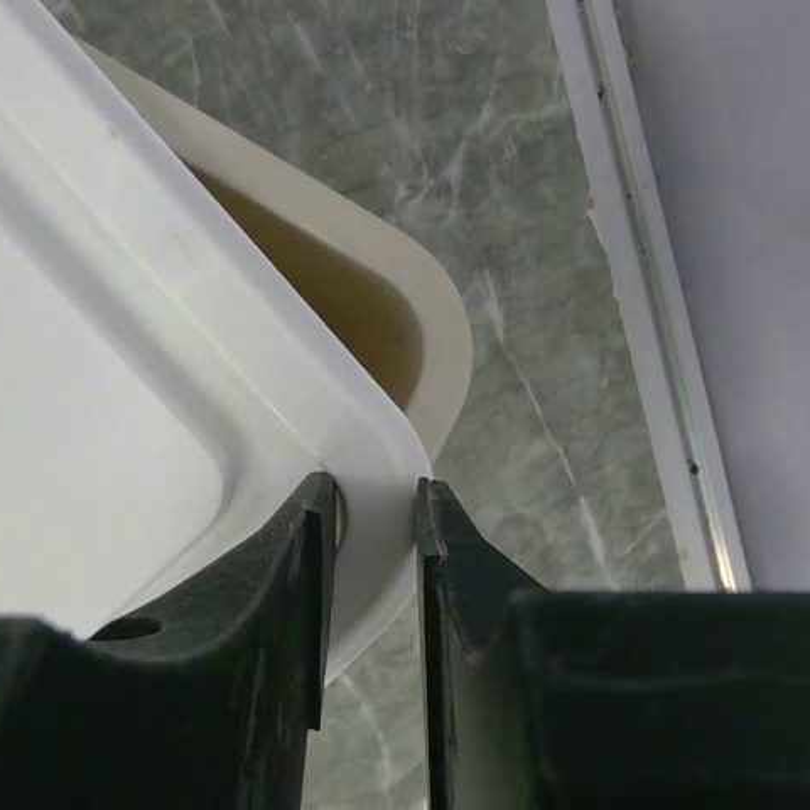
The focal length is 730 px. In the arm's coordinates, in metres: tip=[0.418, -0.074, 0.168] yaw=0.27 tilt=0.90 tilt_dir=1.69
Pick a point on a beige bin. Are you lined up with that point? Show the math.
Beige bin: pixel (372, 282)
Where the gripper would land, going straight down: (379, 493)
Offset right in the picture ≈ 0.001 m
Offset up in the picture ≈ 0.046 m
Picture right, in the arm's axes = (cos(yaw), sin(yaw)) = (cos(0.27), sin(0.27)) = (0.964, 0.267)
Picture up, in the arm's axes = (-sin(yaw), cos(yaw)) = (-0.267, 0.964)
Move = offset right · picture right + offset up · picture up = 0.001 · (0.964, 0.267) + 0.046 · (-0.267, 0.964) = (-0.011, 0.045) m
New position = tip + move = (0.418, -0.074) + (-0.011, 0.045) = (0.407, -0.029) m
Distance to move = √((-0.011)² + 0.045²) = 0.046 m
Lined up (within 0.02 m)? 0.046 ≥ 0.02, so no
